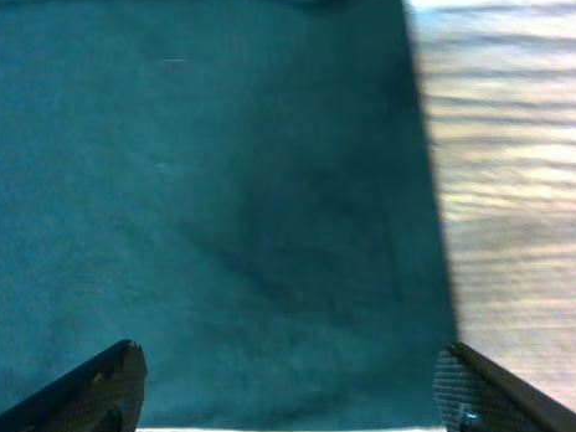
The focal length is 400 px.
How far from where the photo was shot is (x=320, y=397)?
0.181m

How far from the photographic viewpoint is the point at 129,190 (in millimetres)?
155

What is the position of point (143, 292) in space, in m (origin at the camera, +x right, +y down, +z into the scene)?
(-0.062, 0.033, 0.172)

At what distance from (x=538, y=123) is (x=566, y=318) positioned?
7.6cm

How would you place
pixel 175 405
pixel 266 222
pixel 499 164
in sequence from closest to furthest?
pixel 499 164, pixel 266 222, pixel 175 405

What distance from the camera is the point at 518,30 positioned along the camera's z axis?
0.115m

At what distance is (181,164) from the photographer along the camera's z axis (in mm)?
147

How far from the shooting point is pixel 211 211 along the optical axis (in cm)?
15.3

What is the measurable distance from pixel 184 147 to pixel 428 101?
3.32 inches

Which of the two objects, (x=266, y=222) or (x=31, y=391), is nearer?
(x=266, y=222)

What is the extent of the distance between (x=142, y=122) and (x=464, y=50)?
0.357 ft

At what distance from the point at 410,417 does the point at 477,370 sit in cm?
12.0

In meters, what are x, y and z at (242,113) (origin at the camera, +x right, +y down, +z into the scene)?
(-0.015, -0.035, 0.137)

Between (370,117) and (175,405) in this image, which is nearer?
(370,117)

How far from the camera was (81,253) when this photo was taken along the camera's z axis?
169 millimetres

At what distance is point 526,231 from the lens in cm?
13.8

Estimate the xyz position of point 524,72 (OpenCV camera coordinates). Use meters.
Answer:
(0.071, -0.043, 0.119)

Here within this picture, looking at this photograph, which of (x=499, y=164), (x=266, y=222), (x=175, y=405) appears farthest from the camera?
(x=175, y=405)

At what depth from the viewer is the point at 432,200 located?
13.8 centimetres

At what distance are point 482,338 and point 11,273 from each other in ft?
0.664

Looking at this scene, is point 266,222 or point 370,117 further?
point 266,222

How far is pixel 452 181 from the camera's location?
5.32 inches

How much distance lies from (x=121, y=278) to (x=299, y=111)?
104mm
